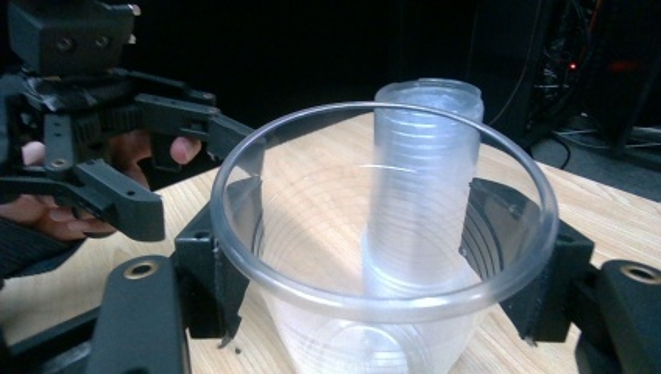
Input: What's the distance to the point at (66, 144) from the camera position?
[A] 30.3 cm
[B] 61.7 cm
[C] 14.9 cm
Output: [C]
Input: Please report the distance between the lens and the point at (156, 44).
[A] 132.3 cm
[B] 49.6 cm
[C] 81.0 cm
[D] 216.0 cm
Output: [C]
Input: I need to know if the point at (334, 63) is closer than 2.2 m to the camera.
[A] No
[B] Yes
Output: [B]
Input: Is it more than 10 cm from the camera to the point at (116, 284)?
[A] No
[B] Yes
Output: [A]
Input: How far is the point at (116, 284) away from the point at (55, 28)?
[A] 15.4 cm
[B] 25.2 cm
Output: [A]
